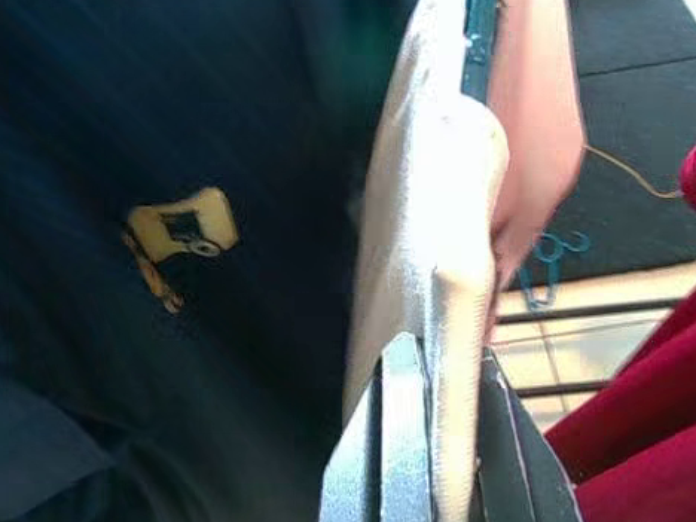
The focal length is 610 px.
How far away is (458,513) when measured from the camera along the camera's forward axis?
6.9 cm

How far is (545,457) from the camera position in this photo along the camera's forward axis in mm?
73

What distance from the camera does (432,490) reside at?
0.229 ft

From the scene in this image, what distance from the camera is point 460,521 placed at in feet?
0.23

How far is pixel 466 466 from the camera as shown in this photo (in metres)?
0.07

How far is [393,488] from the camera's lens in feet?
0.23

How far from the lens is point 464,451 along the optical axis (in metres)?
0.07

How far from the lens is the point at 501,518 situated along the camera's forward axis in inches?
2.61

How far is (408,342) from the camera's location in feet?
0.29
